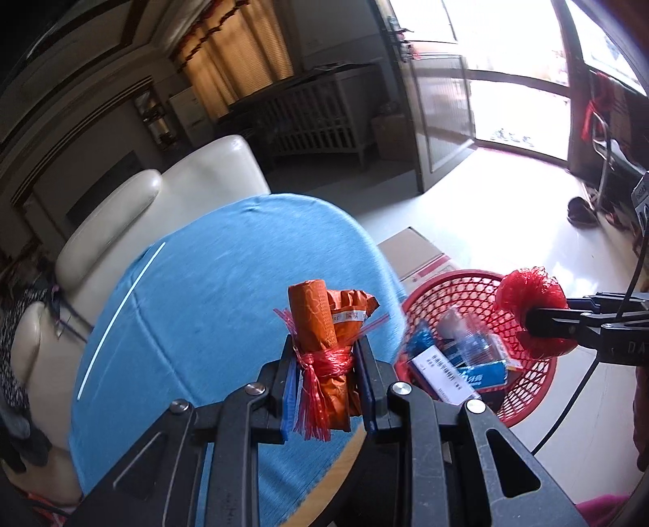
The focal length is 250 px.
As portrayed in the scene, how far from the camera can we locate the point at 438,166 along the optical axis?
4.626 ft

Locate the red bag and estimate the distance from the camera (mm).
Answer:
(531,308), 125 mm

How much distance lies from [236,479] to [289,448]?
0.209 metres

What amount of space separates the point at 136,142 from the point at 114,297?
14.324 feet

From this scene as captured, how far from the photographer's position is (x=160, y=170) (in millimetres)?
3521

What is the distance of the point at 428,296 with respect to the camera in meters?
0.351

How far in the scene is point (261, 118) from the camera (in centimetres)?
208.6

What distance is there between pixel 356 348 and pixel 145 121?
517.4 centimetres

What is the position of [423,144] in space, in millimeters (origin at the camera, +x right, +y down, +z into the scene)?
(592, -794, 1236)

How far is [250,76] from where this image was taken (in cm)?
233.0

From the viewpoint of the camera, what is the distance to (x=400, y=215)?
1.374 metres

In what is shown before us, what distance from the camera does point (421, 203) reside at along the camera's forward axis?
1.385 meters

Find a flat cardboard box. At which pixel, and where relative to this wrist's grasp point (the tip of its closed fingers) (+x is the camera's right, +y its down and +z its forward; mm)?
(418, 256), offset (224, -88, 428)

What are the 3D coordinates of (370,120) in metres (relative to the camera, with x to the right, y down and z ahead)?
(0.374, -1.269, 1.680)

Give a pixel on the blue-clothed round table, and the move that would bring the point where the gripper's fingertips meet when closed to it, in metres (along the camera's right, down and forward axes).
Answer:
(203, 292), offset (-0.227, -0.008, 0.300)

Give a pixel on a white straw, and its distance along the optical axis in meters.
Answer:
(119, 310), 0.530 meters

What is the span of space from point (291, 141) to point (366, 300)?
2415 mm

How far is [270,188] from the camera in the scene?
2254mm

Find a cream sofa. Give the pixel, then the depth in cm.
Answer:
(162, 203), 69.2 cm

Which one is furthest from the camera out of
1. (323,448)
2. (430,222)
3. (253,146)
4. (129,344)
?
(253,146)

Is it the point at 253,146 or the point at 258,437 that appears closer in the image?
the point at 258,437

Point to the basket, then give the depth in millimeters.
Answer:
(454, 288), 352 millimeters

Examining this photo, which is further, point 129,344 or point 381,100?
point 381,100
